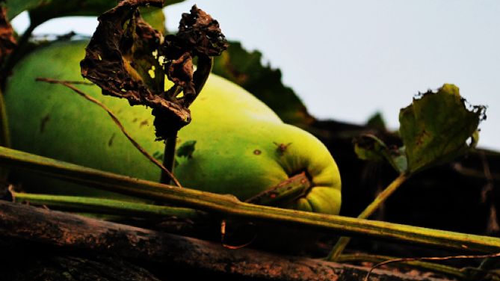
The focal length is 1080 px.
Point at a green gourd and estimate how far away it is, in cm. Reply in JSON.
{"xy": [213, 128], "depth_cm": 95.6}
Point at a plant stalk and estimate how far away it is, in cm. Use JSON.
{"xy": [107, 205], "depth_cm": 88.3}
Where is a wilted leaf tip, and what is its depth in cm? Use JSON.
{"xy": [150, 51], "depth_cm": 82.1}
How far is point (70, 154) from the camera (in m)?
1.022
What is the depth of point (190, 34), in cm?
80.3
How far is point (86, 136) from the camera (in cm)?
101.1
